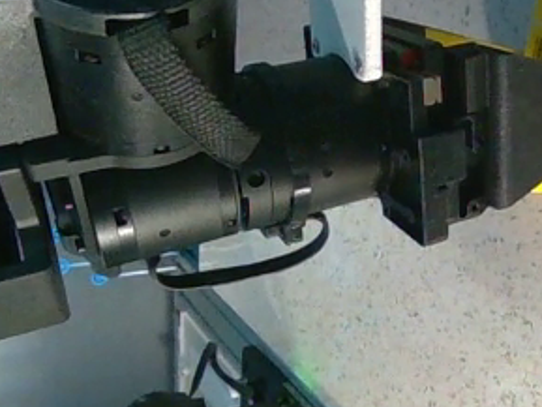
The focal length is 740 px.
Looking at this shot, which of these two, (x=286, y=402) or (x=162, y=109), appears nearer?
(x=162, y=109)

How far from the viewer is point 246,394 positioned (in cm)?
65.7

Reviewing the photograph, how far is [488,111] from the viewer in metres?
0.252

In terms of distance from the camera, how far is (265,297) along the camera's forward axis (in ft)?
2.107

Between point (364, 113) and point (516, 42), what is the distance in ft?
0.425

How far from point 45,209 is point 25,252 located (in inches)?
0.53

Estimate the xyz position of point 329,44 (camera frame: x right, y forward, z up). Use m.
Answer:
(0.021, 0.264, 0.057)

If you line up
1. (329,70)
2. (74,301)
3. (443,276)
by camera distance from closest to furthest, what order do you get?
(329,70), (443,276), (74,301)

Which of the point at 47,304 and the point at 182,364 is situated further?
the point at 182,364

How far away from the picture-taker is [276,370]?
62.7cm

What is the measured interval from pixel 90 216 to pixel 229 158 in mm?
43

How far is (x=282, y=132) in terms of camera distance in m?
0.244

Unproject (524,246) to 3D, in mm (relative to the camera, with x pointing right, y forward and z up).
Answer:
(123, 346, -21)

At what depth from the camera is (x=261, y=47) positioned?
60.9 centimetres

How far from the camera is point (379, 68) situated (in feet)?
0.806

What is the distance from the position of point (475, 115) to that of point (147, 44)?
12.5 centimetres

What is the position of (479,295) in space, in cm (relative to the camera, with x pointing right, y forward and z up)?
(11.1, 38.0, -4.9)

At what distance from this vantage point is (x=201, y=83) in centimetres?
19.4

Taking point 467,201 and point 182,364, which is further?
point 182,364

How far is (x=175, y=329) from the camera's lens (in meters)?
0.882

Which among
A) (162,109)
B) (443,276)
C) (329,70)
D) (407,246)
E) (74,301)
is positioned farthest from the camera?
(74,301)

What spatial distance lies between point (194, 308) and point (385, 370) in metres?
0.376
